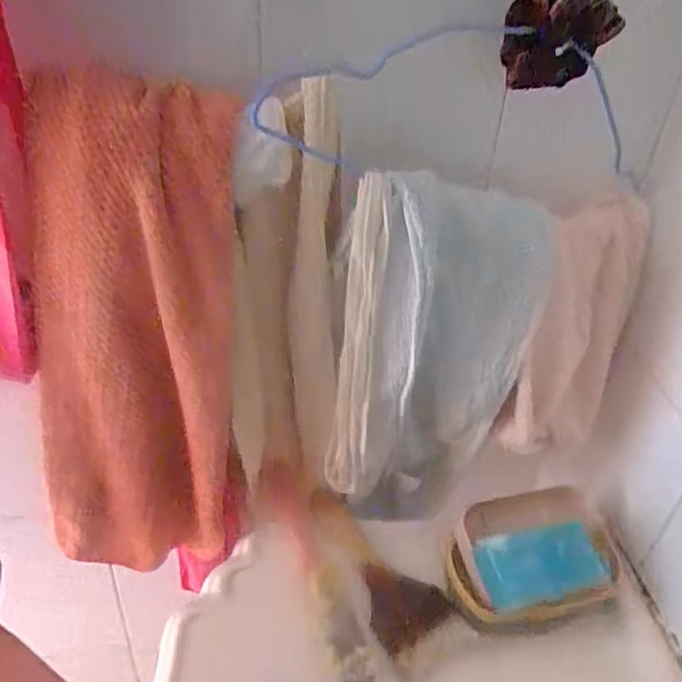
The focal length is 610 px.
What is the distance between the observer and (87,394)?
18.69 inches

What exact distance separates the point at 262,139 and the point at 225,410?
226mm

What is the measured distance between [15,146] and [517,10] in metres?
0.33

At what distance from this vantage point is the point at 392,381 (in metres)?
0.49

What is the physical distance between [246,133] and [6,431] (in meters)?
0.32

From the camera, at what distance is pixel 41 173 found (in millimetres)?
388

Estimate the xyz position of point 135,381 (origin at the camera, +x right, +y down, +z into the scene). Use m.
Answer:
(-0.157, 0.031, 0.463)

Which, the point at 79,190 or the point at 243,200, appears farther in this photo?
the point at 243,200

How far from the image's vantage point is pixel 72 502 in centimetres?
52.9

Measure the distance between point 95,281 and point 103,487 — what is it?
20.1 cm

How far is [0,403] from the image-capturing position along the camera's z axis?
1.591 feet

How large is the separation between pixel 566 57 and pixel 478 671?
18.81 inches

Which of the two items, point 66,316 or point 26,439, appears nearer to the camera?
point 66,316

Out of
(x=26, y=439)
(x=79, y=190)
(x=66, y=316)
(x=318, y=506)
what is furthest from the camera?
(x=318, y=506)

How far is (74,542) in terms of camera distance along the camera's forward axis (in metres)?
0.55

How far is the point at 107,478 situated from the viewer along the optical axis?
0.52 m

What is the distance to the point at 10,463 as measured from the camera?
511mm

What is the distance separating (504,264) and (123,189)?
26.8cm

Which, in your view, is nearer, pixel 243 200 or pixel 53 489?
pixel 243 200

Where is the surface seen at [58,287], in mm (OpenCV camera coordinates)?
(-196, -37, 421)

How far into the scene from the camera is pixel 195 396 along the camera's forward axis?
477mm

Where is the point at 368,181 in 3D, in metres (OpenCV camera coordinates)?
(0.017, -0.102, 0.388)

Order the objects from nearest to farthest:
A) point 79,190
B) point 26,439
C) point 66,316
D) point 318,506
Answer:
point 79,190 < point 66,316 < point 26,439 < point 318,506
